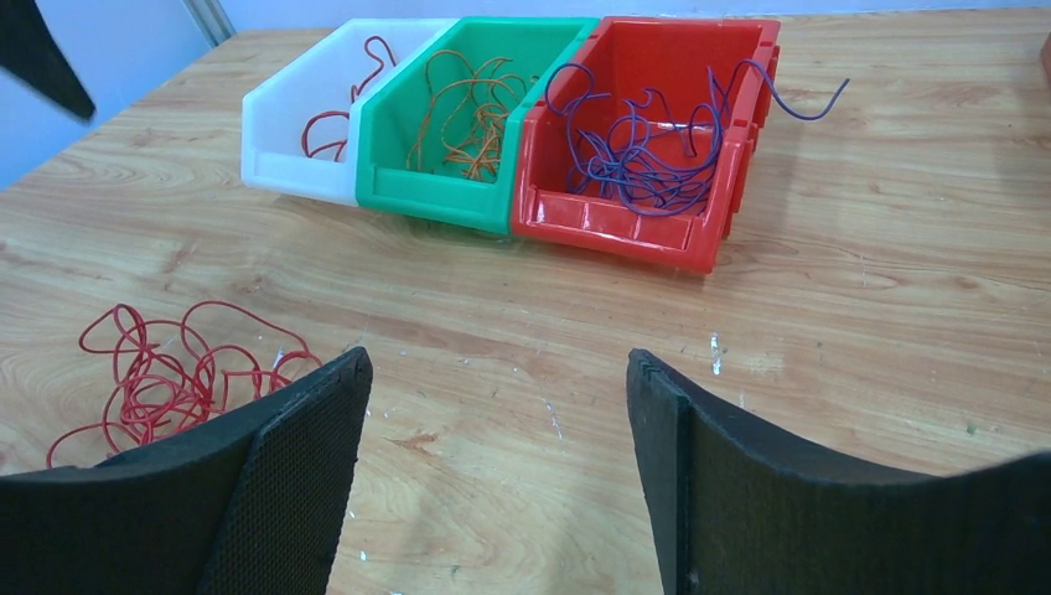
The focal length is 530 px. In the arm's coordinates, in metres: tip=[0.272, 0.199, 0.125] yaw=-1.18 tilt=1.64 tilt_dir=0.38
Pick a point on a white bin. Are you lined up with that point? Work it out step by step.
White bin: at (285, 136)
Where the gripper would land if it went straight down: (555, 524)
Gap right in the picture: about -0.203 m
Gap up in the picture: about 0.305 m
Picture right, in the arm's axes = (cos(yaw), sin(yaw)) = (cos(-1.18), sin(-1.18)) = (0.381, -0.925)
Picture up, in the arm's axes = (-sin(yaw), cos(yaw)) = (0.925, 0.381)
Move = gap right * picture right + gap up * picture up = -0.203 * (0.381, -0.925) + 0.305 * (0.925, 0.381) = (0.205, 0.304) m
New position = tip + move = (0.272, 0.199) + (0.205, 0.304) = (0.477, 0.503) m
Length of the move = sqrt(0.205^2 + 0.304^2) = 0.367 m
Lined up (within 0.02 m)? 0.367 >= 0.02, so no
